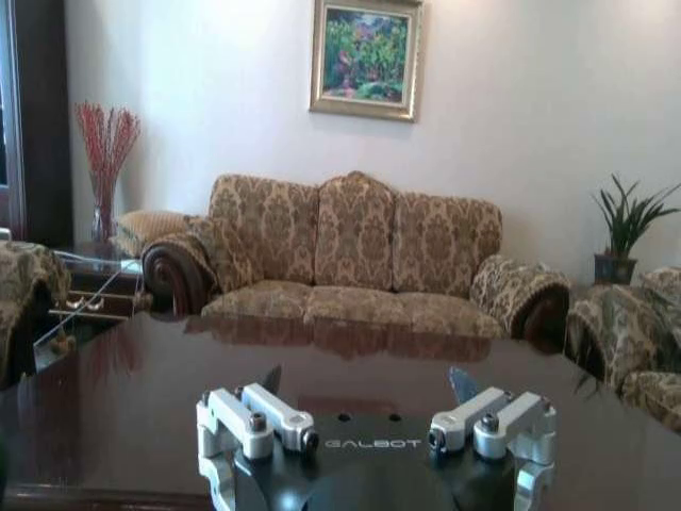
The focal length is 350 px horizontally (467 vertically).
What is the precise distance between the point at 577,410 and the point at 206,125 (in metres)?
2.589

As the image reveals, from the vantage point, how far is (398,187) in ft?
8.778

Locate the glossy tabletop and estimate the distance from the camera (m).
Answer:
(138,405), 0.813 m

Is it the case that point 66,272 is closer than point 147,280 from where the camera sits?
Yes

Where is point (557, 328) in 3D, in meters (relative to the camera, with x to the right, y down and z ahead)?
(1.141, 0.276, 1.829)

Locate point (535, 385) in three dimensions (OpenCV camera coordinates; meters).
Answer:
(0.614, 0.302, 1.093)

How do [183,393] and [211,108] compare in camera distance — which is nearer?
[183,393]

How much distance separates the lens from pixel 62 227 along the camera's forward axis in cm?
254.7

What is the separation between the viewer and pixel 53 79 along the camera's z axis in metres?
2.411

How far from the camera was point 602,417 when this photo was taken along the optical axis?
949 millimetres

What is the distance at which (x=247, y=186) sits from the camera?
237.0 cm

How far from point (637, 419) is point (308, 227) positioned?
72.63 inches

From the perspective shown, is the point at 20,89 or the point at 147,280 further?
the point at 20,89

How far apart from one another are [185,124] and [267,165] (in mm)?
653

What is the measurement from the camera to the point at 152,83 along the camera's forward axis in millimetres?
2568

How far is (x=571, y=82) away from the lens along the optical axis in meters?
2.618

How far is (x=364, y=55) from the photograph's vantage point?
256.0 cm

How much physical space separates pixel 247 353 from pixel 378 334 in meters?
0.527
